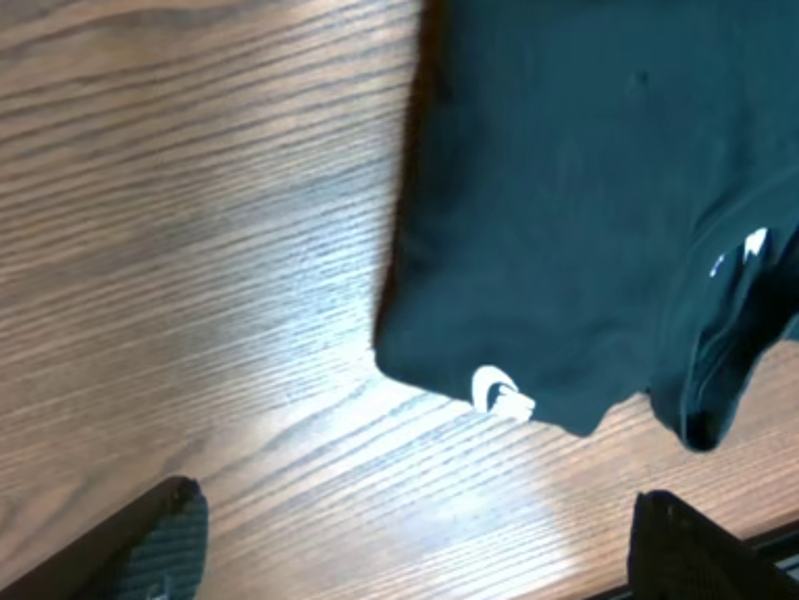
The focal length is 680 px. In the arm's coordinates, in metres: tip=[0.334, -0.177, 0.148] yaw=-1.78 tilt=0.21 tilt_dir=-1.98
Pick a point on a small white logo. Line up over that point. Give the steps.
Small white logo: pixel (496, 398)
Spot straight below the gripper: (329, 157)
Error right in the image ≈ 0.061 m
Error up in the image ≈ -0.101 m
Image right, in the arm's axes = (cos(yaw), sin(yaw)) = (cos(-1.78), sin(-1.78)) = (-0.208, -0.978)
Image up, in the arm's axes = (-sin(yaw), cos(yaw)) = (0.978, -0.208)
Move = error right × image right + error up × image up = 0.061 × (-0.208, -0.978) + (-0.101) × (0.978, -0.208) = (-0.111, -0.039) m
Target = tip + move = (0.334, -0.177) + (-0.111, -0.039) = (0.223, -0.216) m
Length of the move = √((-0.111)² + (-0.039)²) = 0.118 m
Lined up before the move (within 0.02 m)? 0.118 ≥ 0.02, so no
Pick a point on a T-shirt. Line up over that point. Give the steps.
T-shirt: pixel (677, 165)
Spot straight below the gripper: (329, 157)
Error right in the image ≈ 0.121 m
Error up in the image ≈ -0.004 m
Image right, in the arm's axes = (cos(yaw), sin(yaw)) = (cos(-1.78), sin(-1.78)) = (-0.208, -0.978)
Image up, in the arm's axes = (-sin(yaw), cos(yaw)) = (0.978, -0.208)
Move = error right × image right + error up × image up = 0.121 × (-0.208, -0.978) + (-0.004) × (0.978, -0.208) = (-0.029, -0.118) m
Target = tip + move = (0.334, -0.177) + (-0.029, -0.118) = (0.305, -0.295) m
Length of the move = √((-0.029)² + (-0.118)²) = 0.122 m
Lined up before the move (within 0.02 m)? 0.122 ≥ 0.02, so no
